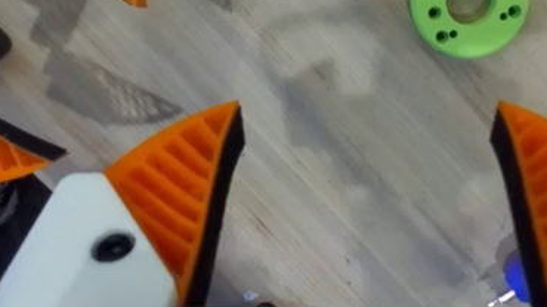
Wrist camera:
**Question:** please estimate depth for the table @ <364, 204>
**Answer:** 466 millimetres.

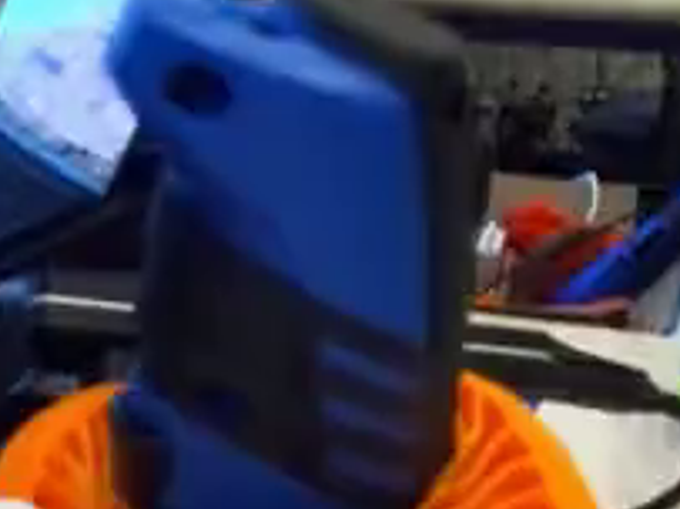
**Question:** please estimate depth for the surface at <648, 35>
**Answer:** 2076 millimetres.

